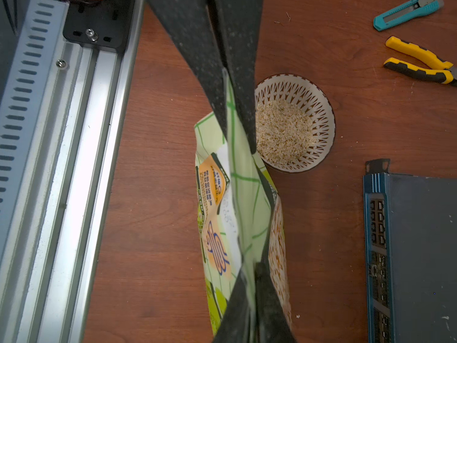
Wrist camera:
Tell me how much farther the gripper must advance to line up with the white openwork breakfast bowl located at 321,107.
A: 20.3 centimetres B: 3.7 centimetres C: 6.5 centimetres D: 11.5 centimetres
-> A
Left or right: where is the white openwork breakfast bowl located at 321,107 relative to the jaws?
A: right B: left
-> A
